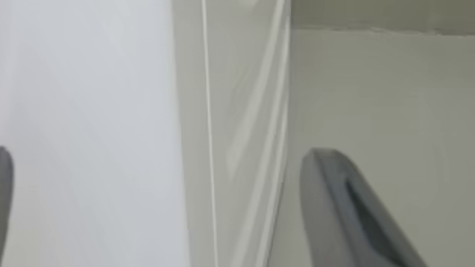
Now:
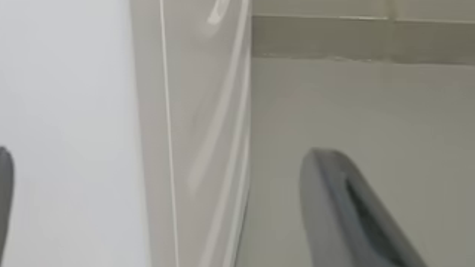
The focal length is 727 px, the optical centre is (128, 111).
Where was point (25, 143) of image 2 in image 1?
[51, 123]
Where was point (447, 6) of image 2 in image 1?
out of view
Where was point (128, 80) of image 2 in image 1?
[166, 54]
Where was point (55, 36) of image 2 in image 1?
[86, 5]
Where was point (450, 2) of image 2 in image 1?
out of view
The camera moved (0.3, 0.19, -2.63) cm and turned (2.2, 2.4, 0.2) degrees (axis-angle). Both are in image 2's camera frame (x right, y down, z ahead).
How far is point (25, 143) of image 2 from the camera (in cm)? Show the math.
In image 1: (51, 123)
Lens distortion: small
Corrected for the turn = (51, 123) rotated by (-2.2, -2.4, -0.2) degrees = (20, 151)
Parallax in y = 151 − 143 = 8 px, too small to triangulate
Depth ≈ 35.3 cm
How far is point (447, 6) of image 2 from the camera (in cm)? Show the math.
In image 1: out of view, so can't triangulate
Depth ≈ 115.5 cm
